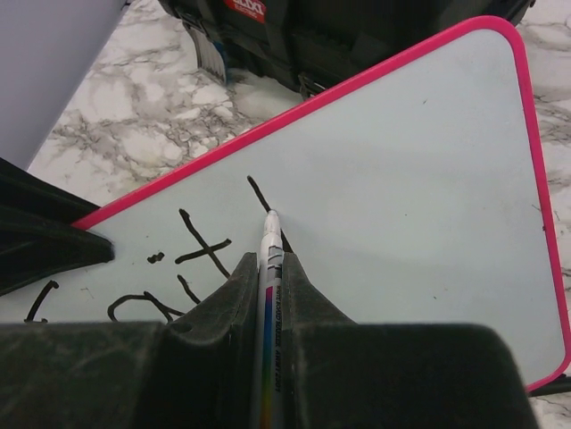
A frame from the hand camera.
1. Is pixel [235, 214] less than 38 cm from the camera?
[A] No
[B] Yes
[B]
2. Is pixel [157, 226] less than 40 cm from the camera?
[A] No
[B] Yes
[B]
3. Is pixel [459, 361] less than 1.3 cm from the camera?
[A] Yes
[B] No
[B]
